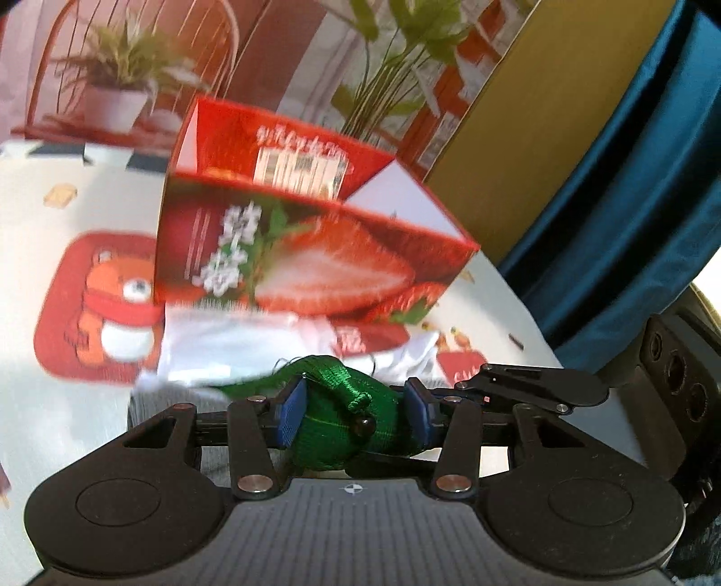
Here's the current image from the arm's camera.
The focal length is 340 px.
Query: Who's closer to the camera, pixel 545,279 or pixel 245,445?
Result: Pixel 245,445, it seems.
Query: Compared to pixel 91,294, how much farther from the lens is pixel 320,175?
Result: Something like 23.1 centimeters.
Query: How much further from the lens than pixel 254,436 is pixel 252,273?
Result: by 19.3 centimeters
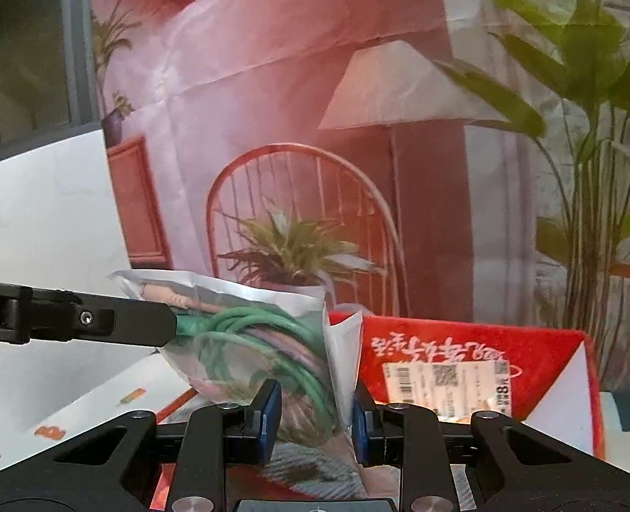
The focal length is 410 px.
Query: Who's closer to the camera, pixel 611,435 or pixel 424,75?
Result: Pixel 611,435, it seems.
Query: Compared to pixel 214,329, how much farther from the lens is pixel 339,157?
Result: Something like 46.8 centimeters.
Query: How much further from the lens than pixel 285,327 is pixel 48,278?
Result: by 92.9 centimeters
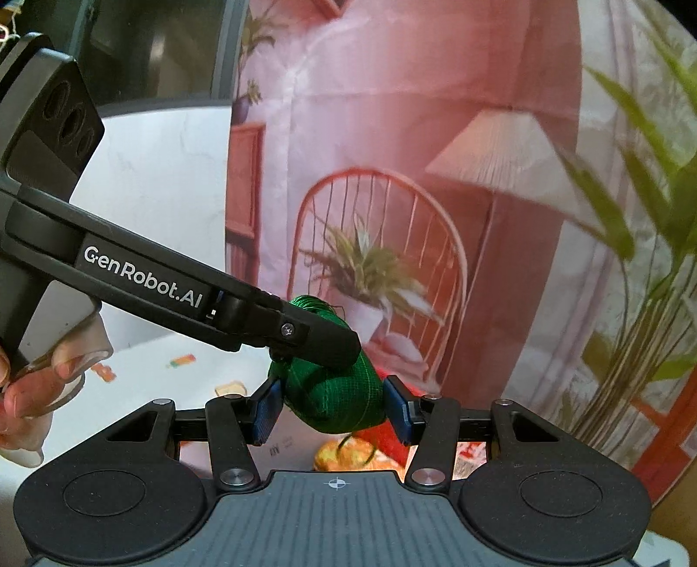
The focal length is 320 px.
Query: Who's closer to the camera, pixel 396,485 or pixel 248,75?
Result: Pixel 396,485, it seems.
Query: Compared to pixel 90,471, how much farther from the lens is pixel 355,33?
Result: Something like 41.2 centimeters.
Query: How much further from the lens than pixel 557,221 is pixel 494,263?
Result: by 8.4 centimeters
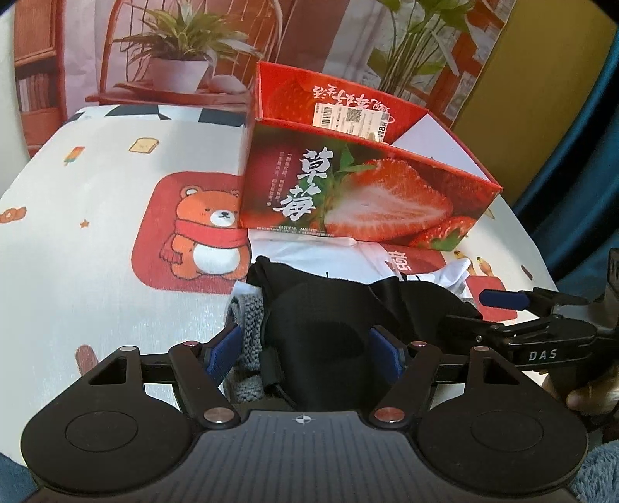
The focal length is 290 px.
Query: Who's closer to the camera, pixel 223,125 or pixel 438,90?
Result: Pixel 223,125, it seems.
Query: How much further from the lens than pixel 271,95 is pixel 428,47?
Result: by 10.7 centimeters
